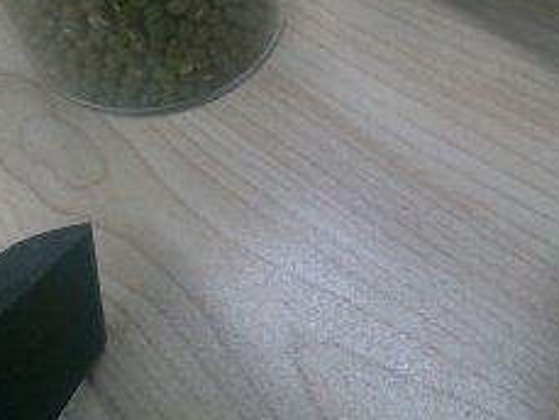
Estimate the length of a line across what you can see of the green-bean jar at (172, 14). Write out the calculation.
Physical size ≈ 5.2 cm
Edges: (6, 14), (279, 14)
Size in pixels = 279 - 6 = 273 px
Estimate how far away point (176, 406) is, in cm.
8.6
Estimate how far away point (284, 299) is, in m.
0.09
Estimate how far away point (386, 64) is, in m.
0.12
